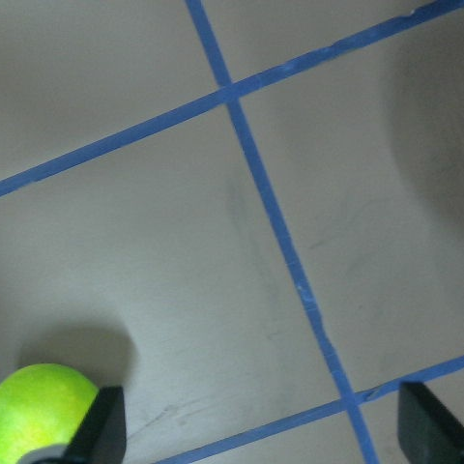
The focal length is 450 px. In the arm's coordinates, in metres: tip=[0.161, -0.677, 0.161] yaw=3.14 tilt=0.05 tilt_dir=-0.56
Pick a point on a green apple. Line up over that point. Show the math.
Green apple: pixel (37, 408)
Where the gripper would land: (253, 293)
Gap right in the picture ≈ -0.144 m
Gap up in the picture ≈ -0.066 m
Picture right, in the arm's axes = (cos(yaw), sin(yaw)) = (cos(3.14), sin(3.14)) = (-1.000, 0.002)
Picture up, in the arm's axes = (-sin(yaw), cos(yaw)) = (-0.002, -1.000)
Move = gap right × picture right + gap up × picture up = -0.144 × (-1.000, 0.002) + (-0.066) × (-0.002, -1.000) = (0.144, 0.066) m
Goal = tip + move = (0.161, -0.677) + (0.144, 0.066) = (0.305, -0.611) m
Distance to move = √(0.144² + 0.066²) = 0.158 m
Already lined up (within 0.02 m)? 0.158 ≥ 0.02, so no
